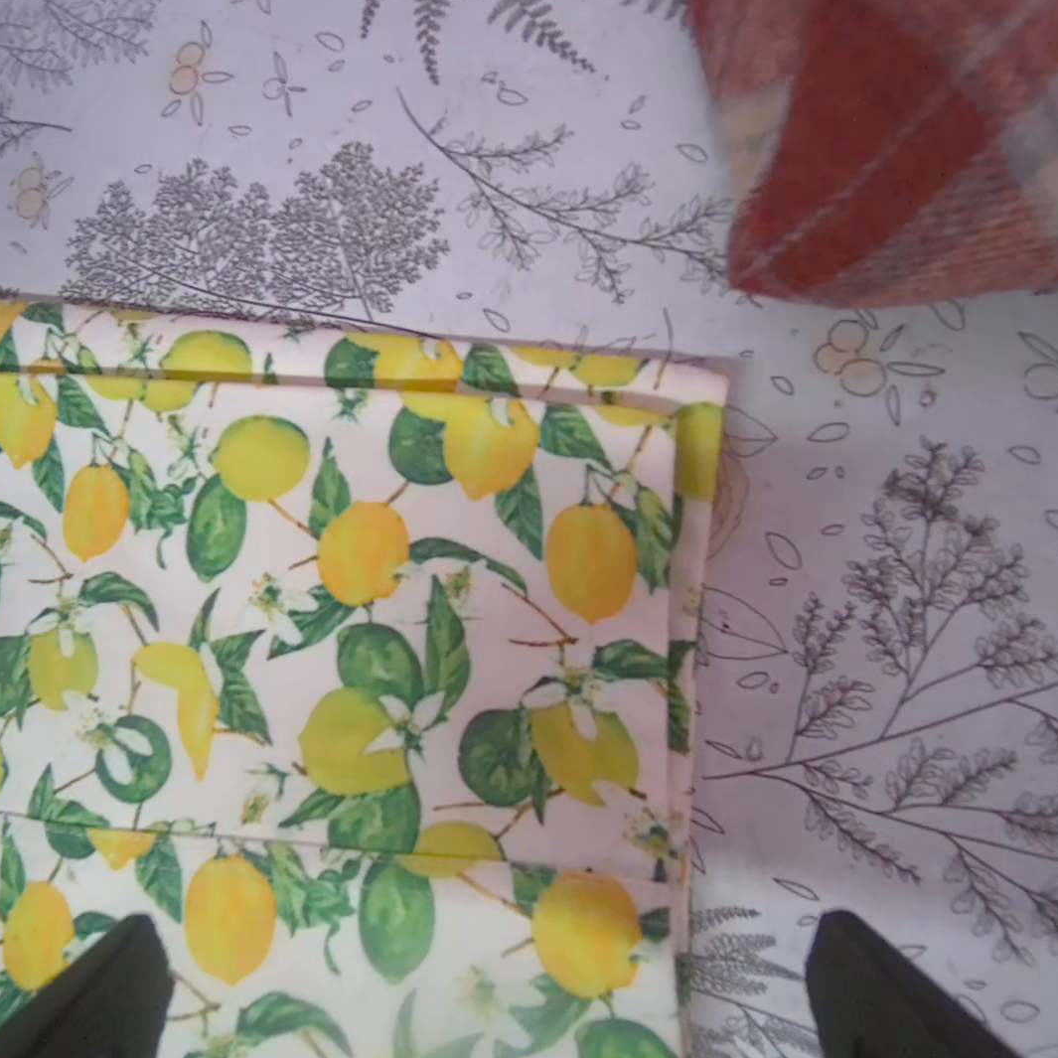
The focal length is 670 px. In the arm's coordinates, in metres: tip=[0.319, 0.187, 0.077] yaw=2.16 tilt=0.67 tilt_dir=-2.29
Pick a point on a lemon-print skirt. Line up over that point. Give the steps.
Lemon-print skirt: pixel (53, 617)
Spot straight below the gripper: (529, 867)
Gap right in the image ~ -0.124 m
Gap up in the image ~ 0.054 m
Image right, in the arm's axes = (cos(yaw), sin(yaw)) = (cos(2.16), sin(2.16)) = (-0.556, 0.831)
Image up, in the arm's axes = (-sin(yaw), cos(yaw)) = (-0.831, -0.556)
Move = gap right * image right + gap up * image up = -0.124 * (-0.556, 0.831) + 0.054 * (-0.831, -0.556) = (0.024, -0.133) m
Target = tip + move = (0.319, 0.187) + (0.024, -0.133) = (0.343, 0.054) m
Distance to move = sqrt(0.024**2 + (-0.133)**2) = 0.135 m
Lined up before moving (within 0.02 m)? 0.135 >= 0.02, so no
